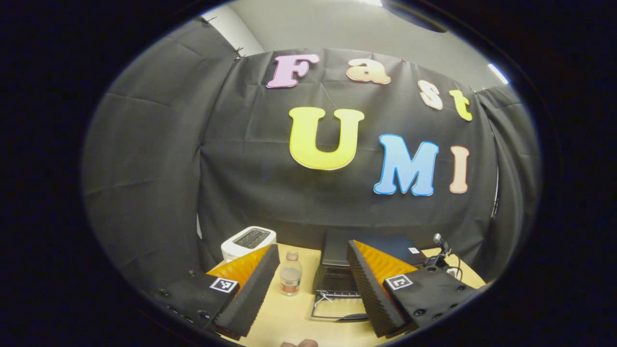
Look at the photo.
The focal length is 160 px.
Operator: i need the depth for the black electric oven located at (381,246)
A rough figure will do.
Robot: About 44 cm.
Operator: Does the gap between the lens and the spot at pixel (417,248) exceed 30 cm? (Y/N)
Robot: Y.
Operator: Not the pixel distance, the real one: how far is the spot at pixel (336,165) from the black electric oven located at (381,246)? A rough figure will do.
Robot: About 42 cm.
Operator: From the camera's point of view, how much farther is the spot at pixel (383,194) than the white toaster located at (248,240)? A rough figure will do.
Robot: About 19 cm.
